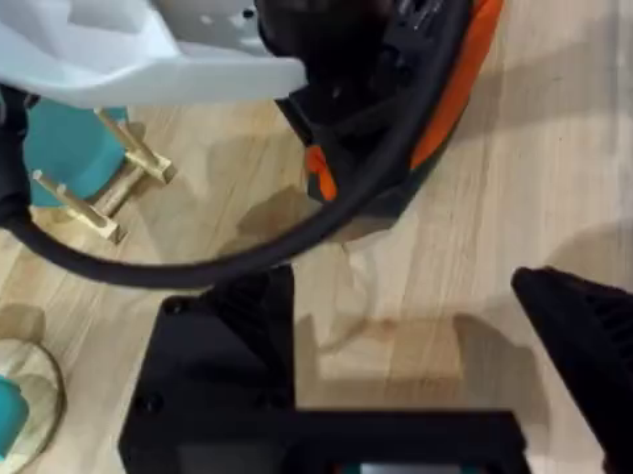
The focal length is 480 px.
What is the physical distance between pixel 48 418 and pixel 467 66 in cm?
39.1

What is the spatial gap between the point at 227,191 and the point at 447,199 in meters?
0.18

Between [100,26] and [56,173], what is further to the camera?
[56,173]

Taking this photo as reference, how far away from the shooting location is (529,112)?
15.77 inches

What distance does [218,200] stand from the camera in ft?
1.30

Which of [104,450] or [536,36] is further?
[536,36]

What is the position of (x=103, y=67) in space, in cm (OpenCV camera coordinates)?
(-6.5, -5.1, 14.3)

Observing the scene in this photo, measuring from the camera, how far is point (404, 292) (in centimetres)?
35.1

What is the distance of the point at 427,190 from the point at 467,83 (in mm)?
83

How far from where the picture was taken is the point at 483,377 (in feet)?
1.06

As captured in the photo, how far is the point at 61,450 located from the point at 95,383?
1.93 inches

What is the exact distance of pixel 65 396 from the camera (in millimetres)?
344

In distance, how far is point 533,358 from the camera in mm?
324

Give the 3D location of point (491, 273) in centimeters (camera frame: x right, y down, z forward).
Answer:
(12.5, 2.6, 35.1)

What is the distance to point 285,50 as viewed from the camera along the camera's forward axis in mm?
189

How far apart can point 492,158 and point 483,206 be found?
0.04 metres

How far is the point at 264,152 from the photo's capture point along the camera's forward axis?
1.351ft

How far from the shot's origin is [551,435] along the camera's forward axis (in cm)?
30.6

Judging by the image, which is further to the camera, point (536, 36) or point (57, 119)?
point (536, 36)

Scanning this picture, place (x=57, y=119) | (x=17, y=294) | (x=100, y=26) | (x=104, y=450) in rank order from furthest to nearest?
(x=17, y=294)
(x=57, y=119)
(x=104, y=450)
(x=100, y=26)

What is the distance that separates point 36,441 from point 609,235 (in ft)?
1.42

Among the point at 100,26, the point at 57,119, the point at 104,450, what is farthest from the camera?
the point at 57,119

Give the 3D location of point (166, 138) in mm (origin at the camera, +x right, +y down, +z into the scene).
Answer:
(-135, -88, 428)
